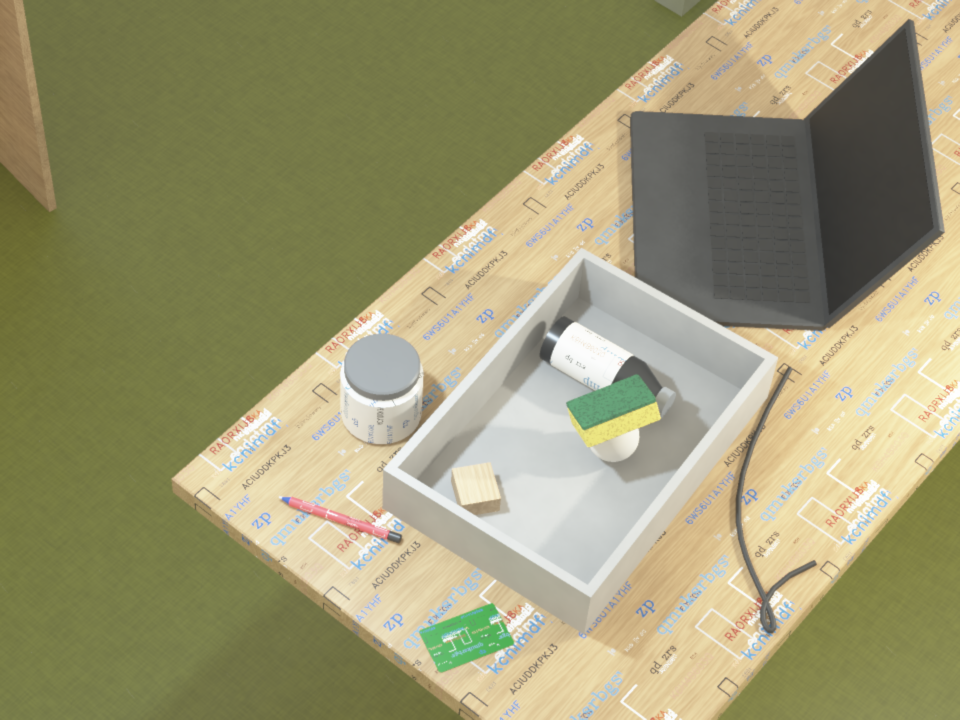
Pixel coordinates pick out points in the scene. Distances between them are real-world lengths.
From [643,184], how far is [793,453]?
41.0cm

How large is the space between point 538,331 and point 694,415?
0.200 m

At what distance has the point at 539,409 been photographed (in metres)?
2.372

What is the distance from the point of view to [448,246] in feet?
8.239

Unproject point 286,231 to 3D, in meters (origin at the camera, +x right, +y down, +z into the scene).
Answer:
(-0.309, -0.205, 3.390)

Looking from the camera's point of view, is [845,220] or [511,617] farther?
[845,220]

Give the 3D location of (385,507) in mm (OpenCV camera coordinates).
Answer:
(-101, 158, 2280)

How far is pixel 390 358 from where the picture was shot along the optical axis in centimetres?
228.8

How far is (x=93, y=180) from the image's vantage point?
135.18 inches

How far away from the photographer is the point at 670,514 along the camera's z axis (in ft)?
7.455

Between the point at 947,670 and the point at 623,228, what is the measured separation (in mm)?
874

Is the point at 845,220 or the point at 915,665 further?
the point at 915,665

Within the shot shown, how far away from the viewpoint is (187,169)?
136.14 inches

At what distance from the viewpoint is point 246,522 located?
226.6cm

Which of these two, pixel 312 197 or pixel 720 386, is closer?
pixel 720 386

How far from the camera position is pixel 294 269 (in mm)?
3344

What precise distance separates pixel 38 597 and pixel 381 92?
1094mm
